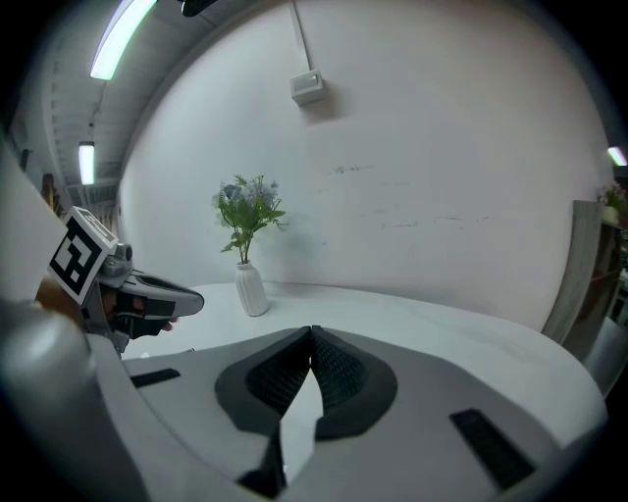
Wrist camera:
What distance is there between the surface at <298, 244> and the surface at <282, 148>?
About 11.1 in.
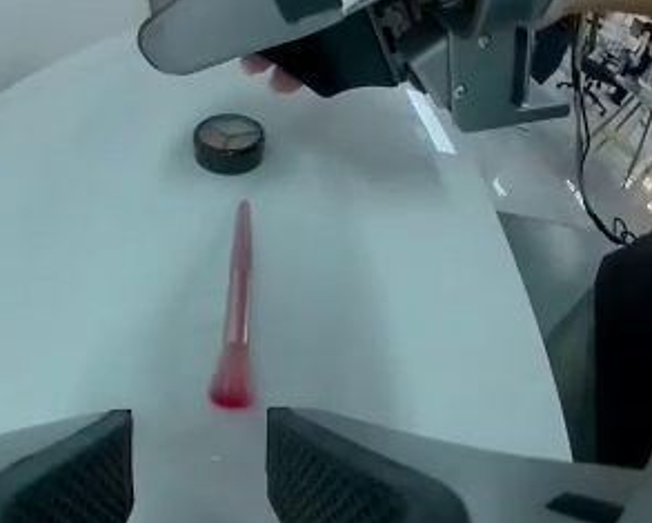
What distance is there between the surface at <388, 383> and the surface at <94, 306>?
About 5.6 in.
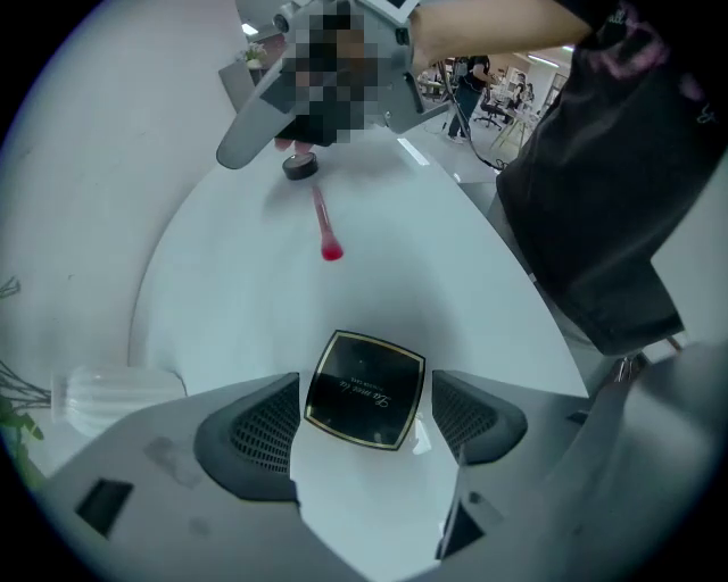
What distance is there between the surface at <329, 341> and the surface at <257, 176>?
About 11.1 in.
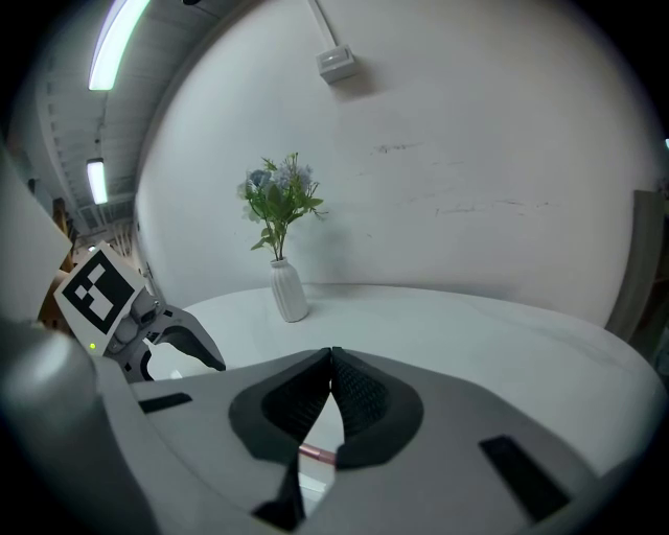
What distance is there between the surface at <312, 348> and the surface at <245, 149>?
About 23.2 in.
